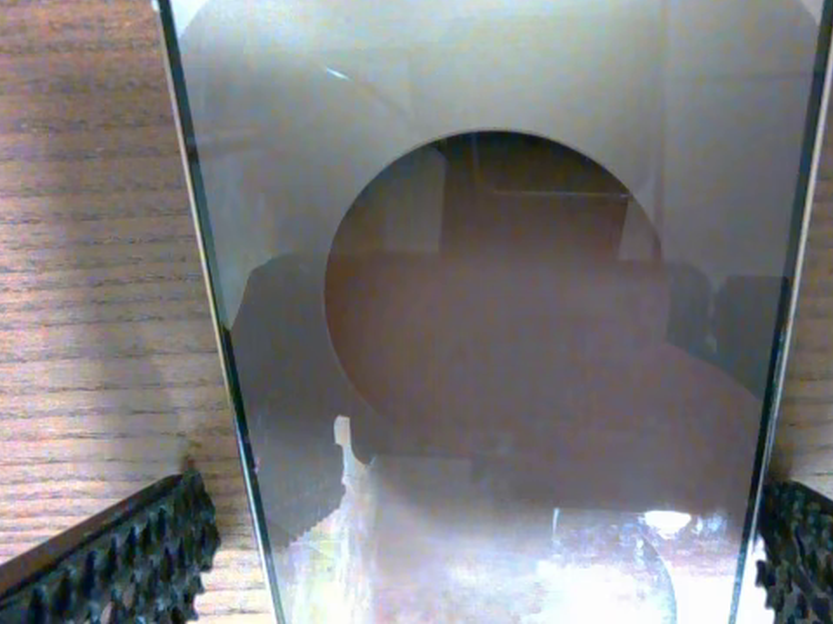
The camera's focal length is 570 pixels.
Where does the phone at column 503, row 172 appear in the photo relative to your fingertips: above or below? Above
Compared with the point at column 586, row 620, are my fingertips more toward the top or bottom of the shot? Top
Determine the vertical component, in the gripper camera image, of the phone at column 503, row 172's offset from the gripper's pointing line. Up by 5.6 cm
